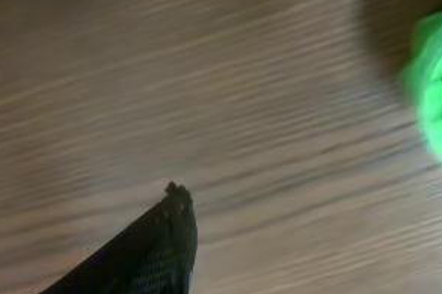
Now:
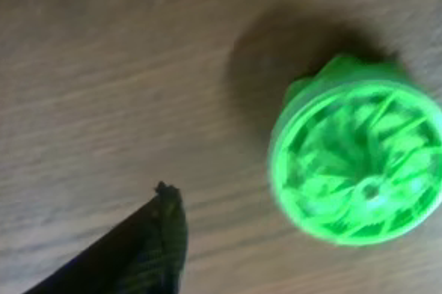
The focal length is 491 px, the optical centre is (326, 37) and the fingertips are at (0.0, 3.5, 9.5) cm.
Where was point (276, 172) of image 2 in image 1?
[425, 105]
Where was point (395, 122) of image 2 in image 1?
out of view
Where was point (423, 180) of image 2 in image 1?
out of view
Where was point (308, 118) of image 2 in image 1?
out of view
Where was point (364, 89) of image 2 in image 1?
out of view
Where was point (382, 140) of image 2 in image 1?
out of view
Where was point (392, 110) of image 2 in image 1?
out of view
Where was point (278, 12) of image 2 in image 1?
out of view
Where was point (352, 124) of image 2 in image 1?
out of view
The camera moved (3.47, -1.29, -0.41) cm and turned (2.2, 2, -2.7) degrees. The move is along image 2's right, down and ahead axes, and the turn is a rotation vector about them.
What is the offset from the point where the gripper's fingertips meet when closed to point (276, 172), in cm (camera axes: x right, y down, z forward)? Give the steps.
Match in image 1: (425, 105)
Lens distortion: small
With the camera's turn undone = (425, 105) rotated by (-2.2, -2, 2.7) degrees = (404, 128)
Parallax in x = 404 - 276 = 128 px
Pixels from centre = 404 - 326 = 78 px
Depth = (focal length * move right - pixels from centre * move ahead) / parallax = (491 * 3.47 - 78 * (-0.41)) / 128 = (1703.77 - (-31.98)) / 128 = 1735.75 / 128 = 13.6 cm
Right of the camera = (x - centre x) * depth / focal length = (276 - 326) * 13.6 / 491 = -1.4 cm
Down from the camera = (y - centre y) * depth / focal length = (172 - 37) * 13.6 / 491 = 3.7 cm
From the fingertips = (right, down, depth) - fingertips = (-1.4, 3.7, 13.6) - (0.0, 3.5, 9.5) = (-1.4, 0.2, 4.1) cm
Would the fingertips close on that exact spot? no
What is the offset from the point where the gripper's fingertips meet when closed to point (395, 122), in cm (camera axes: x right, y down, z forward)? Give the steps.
Match in image 1: out of view, so can't triangulate
Estimated depth: about 12.9 cm
Right of the camera = (x - centre x) * depth / focal length = (395 - 326) * 12.9 / 491 = 1.8 cm
Down from the camera = (y - centre y) * depth / focal length = (122 - 37) * 12.9 / 491 = 2.2 cm
From the fingertips = (right, down, depth) - fingertips = (1.8, 2.2, 12.9) - (0.0, 3.5, 9.5) = (1.8, -1.3, 3.4) cm
Would the fingertips close on that exact spot? no
